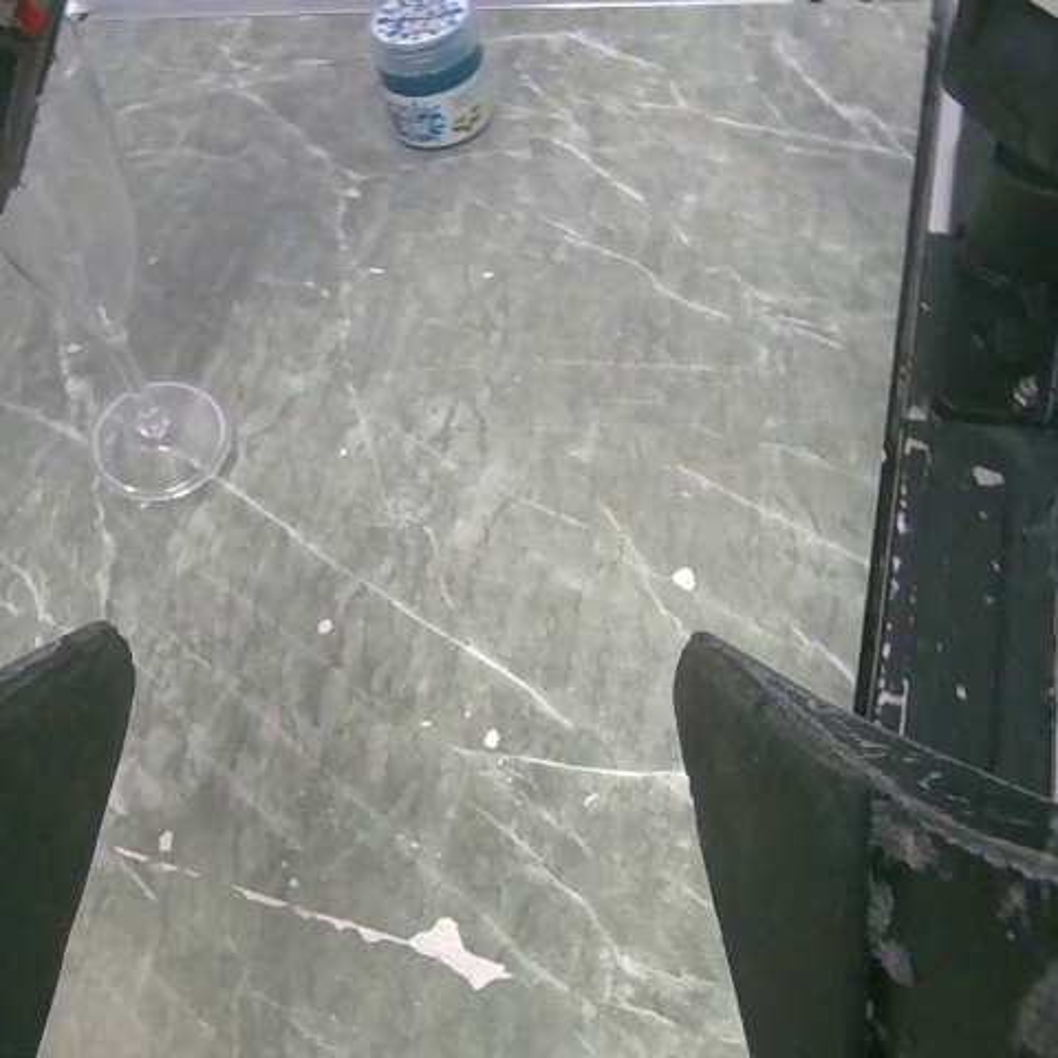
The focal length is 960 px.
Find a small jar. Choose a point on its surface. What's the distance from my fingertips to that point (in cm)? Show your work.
Where the fingertips would meet: at (399, 647), depth ≈ 14.9 cm
Small jar: at (430, 56), depth ≈ 54.4 cm
Ahead = object depth - fingertip depth = 54.4 - 14.9 = 39.5 cm
Right of the fingertips ≈ 0.2 cm
Down from the fingertips ≈ -29.3 cm
Total distance = √(ahead² + right² + down²) = √(39.5² + 0.2² + (-29.3)²) = 49.2 cm
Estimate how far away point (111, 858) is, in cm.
39.3
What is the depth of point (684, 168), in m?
0.537
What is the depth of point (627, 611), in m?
0.402
